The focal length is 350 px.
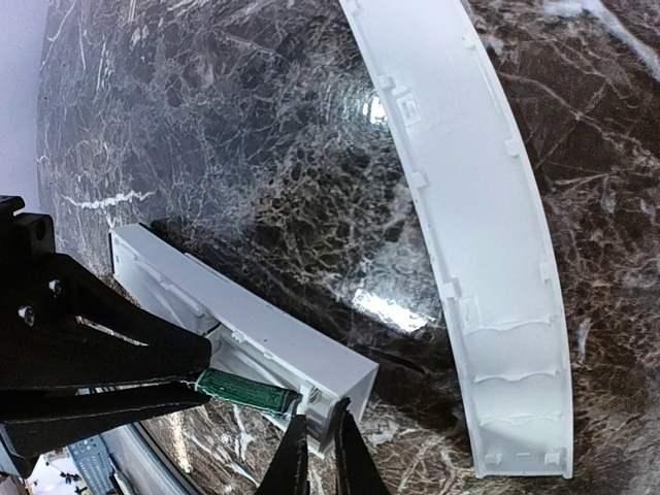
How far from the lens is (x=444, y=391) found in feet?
0.293

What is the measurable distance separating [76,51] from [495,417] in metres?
0.409

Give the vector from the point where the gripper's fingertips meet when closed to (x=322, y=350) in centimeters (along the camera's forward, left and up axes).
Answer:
(0.9, 0.0, 2.2)

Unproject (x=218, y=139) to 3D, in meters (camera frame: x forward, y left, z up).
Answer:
(0.129, 0.040, 0.042)

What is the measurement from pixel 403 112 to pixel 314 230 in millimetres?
45

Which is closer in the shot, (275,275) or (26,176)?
(275,275)

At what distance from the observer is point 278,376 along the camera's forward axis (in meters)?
0.105

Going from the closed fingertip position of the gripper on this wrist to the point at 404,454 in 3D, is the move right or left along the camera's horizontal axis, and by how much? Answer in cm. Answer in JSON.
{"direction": "right", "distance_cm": 2.8}

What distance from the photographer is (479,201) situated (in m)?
0.073

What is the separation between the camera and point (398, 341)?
3.78 inches

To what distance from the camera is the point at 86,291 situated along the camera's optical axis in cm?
11.3

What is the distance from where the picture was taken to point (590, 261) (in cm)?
6.1

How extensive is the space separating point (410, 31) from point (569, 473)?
0.403ft

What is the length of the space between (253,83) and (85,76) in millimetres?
239

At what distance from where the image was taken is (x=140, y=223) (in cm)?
17.3

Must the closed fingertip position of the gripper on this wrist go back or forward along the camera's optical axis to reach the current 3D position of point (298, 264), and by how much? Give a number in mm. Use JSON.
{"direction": "forward", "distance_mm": 21}

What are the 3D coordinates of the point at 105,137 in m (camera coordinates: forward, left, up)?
(0.211, 0.152, 0.078)

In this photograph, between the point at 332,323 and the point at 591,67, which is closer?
the point at 591,67

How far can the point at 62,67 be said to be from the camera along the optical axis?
29.8 cm

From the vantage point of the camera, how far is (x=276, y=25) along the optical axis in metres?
0.101

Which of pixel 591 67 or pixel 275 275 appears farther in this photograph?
pixel 275 275

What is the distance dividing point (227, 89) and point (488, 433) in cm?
14.2

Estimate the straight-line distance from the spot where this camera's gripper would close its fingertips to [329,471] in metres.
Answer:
0.054

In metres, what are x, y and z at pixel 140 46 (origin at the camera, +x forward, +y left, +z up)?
(0.162, 0.103, 0.115)

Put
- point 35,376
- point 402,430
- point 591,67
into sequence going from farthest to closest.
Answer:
point 402,430 → point 35,376 → point 591,67

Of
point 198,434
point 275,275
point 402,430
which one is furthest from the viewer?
point 198,434

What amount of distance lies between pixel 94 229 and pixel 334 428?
0.882 ft
